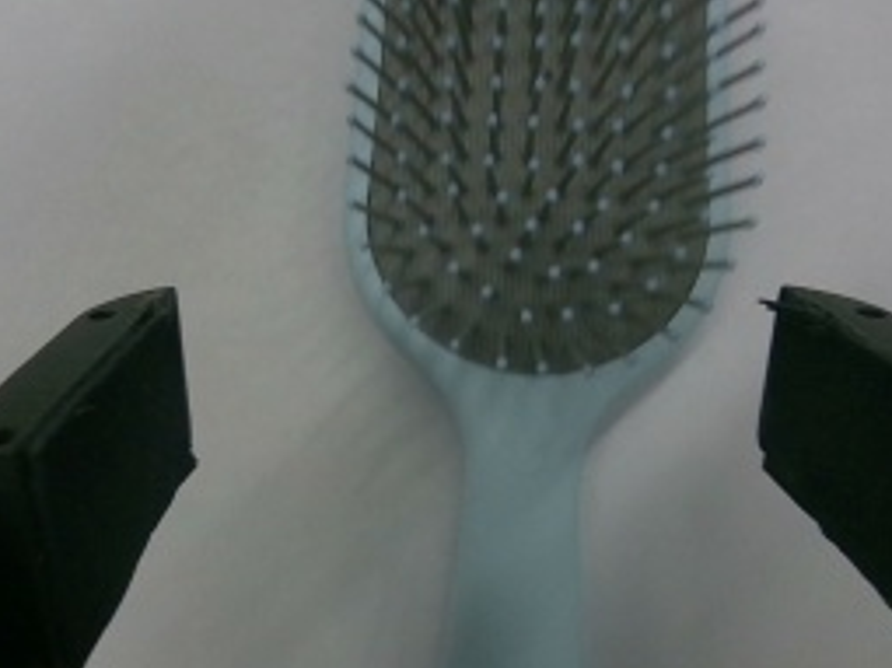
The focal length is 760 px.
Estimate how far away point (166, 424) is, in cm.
9.2
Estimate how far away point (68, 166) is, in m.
0.167
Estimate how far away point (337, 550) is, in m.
0.151
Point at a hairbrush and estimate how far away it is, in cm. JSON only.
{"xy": [550, 173], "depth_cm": 13.5}
